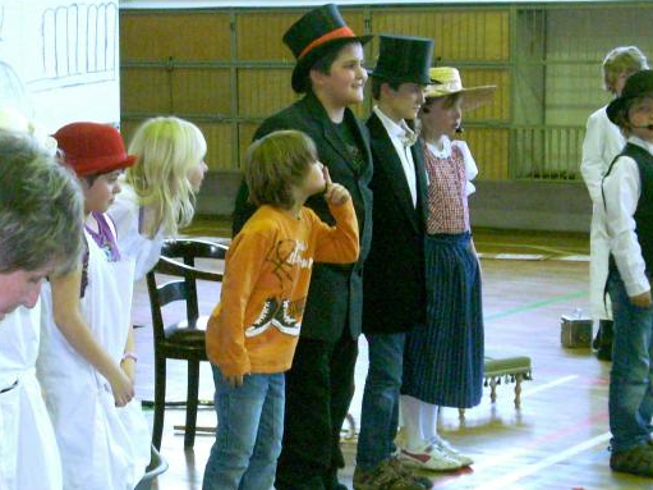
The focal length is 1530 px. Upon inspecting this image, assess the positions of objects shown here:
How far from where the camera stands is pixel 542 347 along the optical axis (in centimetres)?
840

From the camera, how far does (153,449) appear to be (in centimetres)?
482

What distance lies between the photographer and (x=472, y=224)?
43.9 feet

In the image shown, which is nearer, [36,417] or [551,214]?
[36,417]

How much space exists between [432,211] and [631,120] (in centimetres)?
85

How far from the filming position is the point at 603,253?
818cm

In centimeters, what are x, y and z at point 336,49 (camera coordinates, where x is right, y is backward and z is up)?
(3, -522, 66)

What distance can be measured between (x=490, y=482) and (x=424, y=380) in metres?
0.45

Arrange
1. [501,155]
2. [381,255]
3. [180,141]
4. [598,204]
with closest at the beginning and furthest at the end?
1. [180,141]
2. [381,255]
3. [598,204]
4. [501,155]

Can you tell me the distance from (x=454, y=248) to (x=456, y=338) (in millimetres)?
336

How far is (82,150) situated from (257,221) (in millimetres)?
835

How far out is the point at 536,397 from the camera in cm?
722

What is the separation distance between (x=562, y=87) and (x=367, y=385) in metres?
7.88

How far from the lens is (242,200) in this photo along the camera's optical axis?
4.99 meters

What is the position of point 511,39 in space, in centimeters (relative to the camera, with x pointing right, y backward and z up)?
(152, -1275, 169)

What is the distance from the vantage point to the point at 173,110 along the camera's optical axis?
46.6 ft

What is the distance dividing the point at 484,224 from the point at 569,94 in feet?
4.49

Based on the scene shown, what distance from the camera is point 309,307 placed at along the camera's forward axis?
5023mm

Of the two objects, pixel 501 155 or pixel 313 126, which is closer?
pixel 313 126

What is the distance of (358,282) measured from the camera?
5.19 meters

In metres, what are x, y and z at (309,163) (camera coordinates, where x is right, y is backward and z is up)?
(-0.05, -4.76, 0.25)

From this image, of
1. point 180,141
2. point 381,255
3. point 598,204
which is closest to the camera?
point 180,141

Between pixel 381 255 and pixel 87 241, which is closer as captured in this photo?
pixel 87 241
